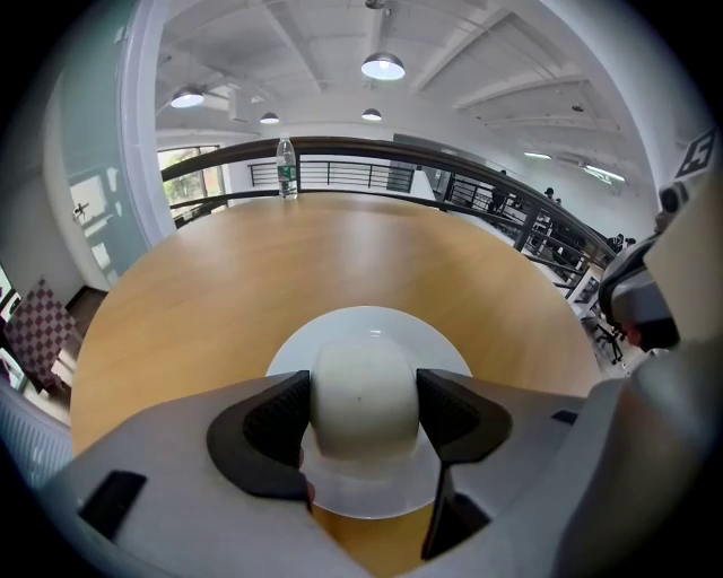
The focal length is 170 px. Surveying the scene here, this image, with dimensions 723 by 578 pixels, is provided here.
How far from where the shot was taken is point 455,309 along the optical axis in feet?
0.593

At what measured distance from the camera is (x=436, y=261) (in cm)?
26.4

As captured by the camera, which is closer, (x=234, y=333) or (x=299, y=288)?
(x=234, y=333)

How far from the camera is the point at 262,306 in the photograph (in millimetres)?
159

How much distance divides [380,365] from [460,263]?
0.261 metres

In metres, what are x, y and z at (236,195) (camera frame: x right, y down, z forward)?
(-0.614, -0.451, 0.667)

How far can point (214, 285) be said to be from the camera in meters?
0.174

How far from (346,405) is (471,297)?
206 millimetres

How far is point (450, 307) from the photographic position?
0.601 ft

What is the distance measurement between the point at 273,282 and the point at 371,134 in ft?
21.151

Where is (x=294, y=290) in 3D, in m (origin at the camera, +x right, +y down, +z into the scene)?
(-0.075, 0.004, 0.182)

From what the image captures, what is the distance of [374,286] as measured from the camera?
0.657 feet

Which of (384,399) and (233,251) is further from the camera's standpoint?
(233,251)

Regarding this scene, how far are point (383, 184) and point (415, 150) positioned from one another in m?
5.868

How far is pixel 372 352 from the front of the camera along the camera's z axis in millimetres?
85

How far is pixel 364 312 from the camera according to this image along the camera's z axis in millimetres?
160

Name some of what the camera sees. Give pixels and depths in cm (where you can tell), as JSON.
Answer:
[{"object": "white cup", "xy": [363, 370], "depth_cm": 7.6}, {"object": "water bottle", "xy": [286, 167]}, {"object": "round wooden table", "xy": [227, 283], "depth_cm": 17.9}, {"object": "white plate", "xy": [374, 325], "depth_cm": 14.8}]

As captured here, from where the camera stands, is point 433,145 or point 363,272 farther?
point 433,145
